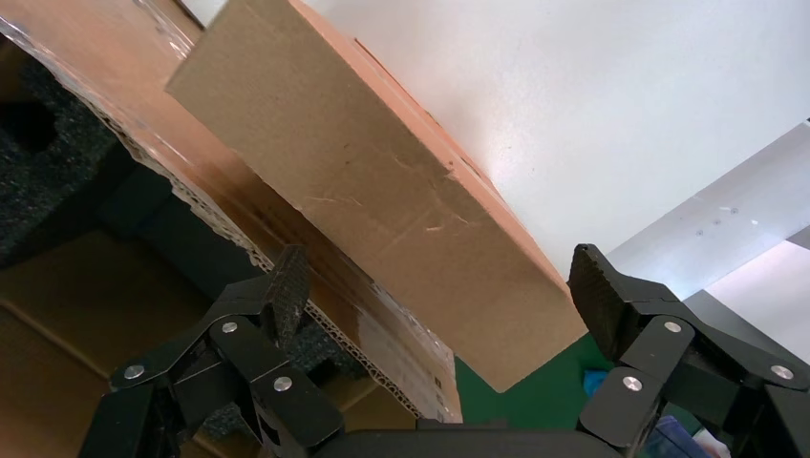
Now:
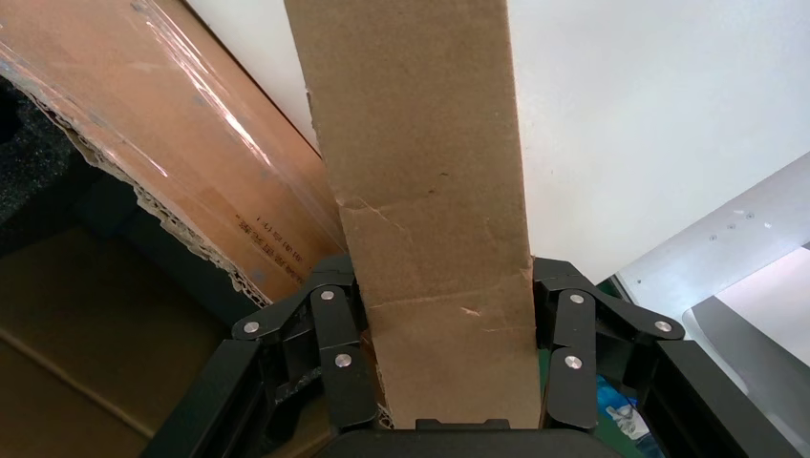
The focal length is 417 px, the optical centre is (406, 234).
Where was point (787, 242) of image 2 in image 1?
[772, 236]
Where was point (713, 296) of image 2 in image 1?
[702, 290]
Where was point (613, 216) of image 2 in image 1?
[593, 209]
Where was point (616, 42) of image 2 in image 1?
[586, 50]
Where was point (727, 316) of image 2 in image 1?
[718, 309]
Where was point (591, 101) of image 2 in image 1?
[567, 104]
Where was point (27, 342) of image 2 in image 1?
[57, 333]
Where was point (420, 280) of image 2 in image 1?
[400, 244]
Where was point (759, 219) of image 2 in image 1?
[745, 215]
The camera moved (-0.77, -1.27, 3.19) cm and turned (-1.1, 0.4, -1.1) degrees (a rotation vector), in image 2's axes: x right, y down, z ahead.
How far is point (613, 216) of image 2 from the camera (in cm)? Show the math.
Same point in image 1: (593, 209)
Lens distortion: small
Corrected for the turn = (593, 209) rotated by (1.1, -0.4, 1.1) degrees = (590, 205)
Shift in x = 590 - 613 = -23 px
Pixels from centre = 590 - 406 = 184 px
Depth = (focal length * move right - pixels from centre * move ahead) / shift = (417 * (-0.77) - 184 * 3.19) / (-23) = (-321.09 - 586.96) / (-23) = -908.05 / (-23) = 39.5 cm
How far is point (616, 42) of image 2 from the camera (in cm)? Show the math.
Same point in image 1: (586, 50)
Lens distortion: small
Corrected for the turn = (586, 50) rotated by (1.1, -0.4, 1.1) degrees = (588, 44)
Shift in x = 588 - 616 = -28 px
Pixels from centre = 588 - 406 = 182 px
Depth = (focal length * move right - pixels from centre * move ahead) / shift = (417 * (-0.77) - 182 * 3.19) / (-28) = (-321.09 - 580.58) / (-28) = -901.67 / (-28) = 32.2 cm
